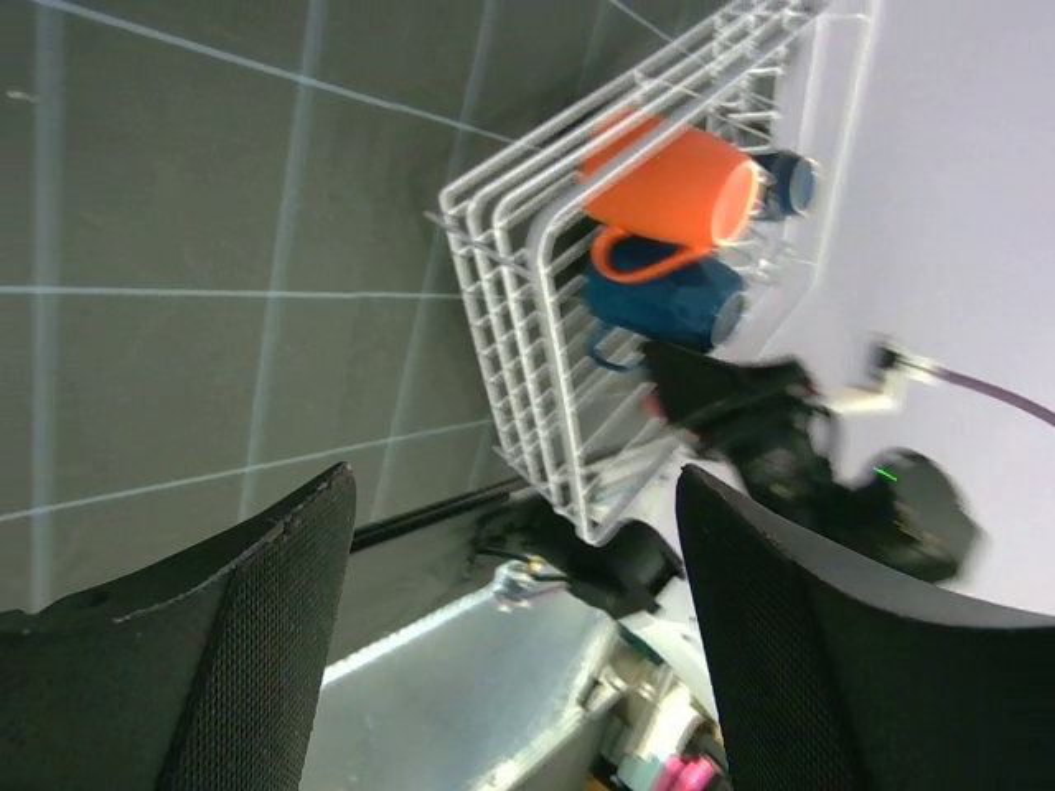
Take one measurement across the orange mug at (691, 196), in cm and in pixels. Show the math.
Physical size ≈ 13.0 cm
Endpoints: (597, 266), (748, 156)
Size in pixels = √((748 - 597)² + (266 - 156)²) = 187 px
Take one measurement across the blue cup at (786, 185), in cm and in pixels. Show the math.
Physical size ≈ 5.9 cm
Endpoints: (785, 150), (787, 216)
Size in pixels = √((787 - 785)² + (216 - 150)²) = 66 px
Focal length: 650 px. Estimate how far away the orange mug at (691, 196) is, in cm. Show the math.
Distance = focal length × physical size / size in pixels = 650 × 13.0 / 187 = 45.2 cm
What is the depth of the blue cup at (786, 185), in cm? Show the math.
Distance = focal length × physical size / size in pixels = 650 × 5.9 / 66 = 58.1 cm
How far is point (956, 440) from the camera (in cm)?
68.4
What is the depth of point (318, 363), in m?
0.389
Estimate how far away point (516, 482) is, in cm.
62.5
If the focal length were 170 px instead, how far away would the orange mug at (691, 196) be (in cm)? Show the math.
Distance = focal length × physical size / size in pixels = 170 × 13.0 / 187 = 11.8 cm
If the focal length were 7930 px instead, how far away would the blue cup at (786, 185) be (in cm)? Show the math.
Distance = focal length × physical size / size in pixels = 7930 × 5.9 / 66 = 708.9 cm
